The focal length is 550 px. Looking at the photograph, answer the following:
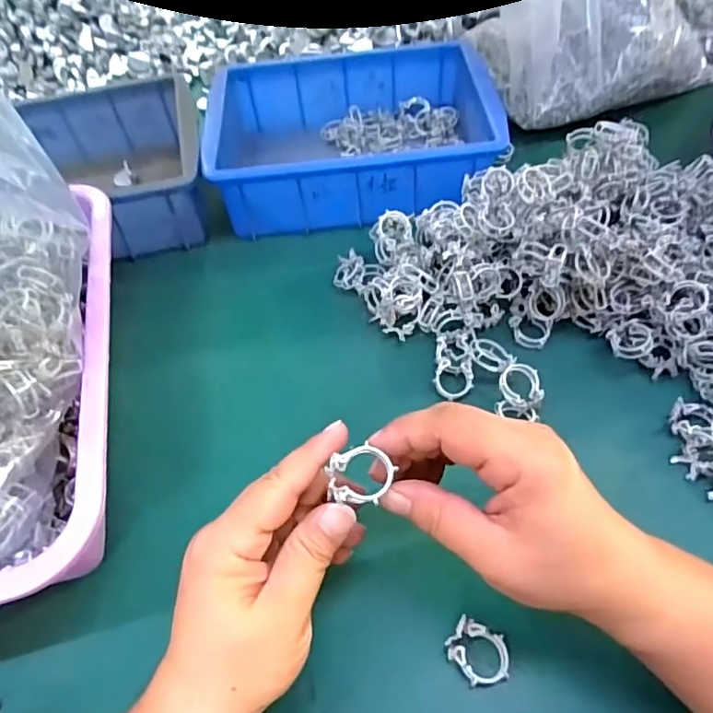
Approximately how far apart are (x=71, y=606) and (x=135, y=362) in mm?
173

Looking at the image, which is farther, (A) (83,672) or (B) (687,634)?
(A) (83,672)

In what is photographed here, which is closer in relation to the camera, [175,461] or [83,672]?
[83,672]

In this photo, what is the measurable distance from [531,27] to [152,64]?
0.418 meters

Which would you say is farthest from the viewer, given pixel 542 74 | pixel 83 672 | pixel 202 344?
pixel 542 74

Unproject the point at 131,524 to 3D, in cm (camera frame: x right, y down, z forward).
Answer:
(-13.6, 10.1, 33.4)

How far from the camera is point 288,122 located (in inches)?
22.29

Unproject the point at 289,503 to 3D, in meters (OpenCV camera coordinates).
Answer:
(-0.029, 0.064, 0.240)

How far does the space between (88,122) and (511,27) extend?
0.406 metres

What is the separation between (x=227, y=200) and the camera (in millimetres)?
449

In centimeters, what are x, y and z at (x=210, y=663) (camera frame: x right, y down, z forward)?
(-5.7, 12.0, 21.6)

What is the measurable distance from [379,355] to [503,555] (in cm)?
20.4

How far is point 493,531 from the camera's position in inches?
8.95

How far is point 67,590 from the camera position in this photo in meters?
0.317

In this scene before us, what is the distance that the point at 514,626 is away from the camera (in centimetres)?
28.1

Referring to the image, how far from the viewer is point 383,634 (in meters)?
0.291

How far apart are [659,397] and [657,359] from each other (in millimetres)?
25

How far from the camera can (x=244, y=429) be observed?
379 millimetres

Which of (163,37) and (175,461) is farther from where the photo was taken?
(163,37)

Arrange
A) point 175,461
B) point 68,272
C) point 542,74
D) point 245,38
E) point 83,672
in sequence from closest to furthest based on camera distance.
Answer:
point 83,672 < point 68,272 < point 175,461 < point 542,74 < point 245,38

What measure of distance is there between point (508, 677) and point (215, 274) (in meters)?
0.356

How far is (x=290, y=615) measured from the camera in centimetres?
22.5

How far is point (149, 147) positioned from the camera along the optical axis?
556mm
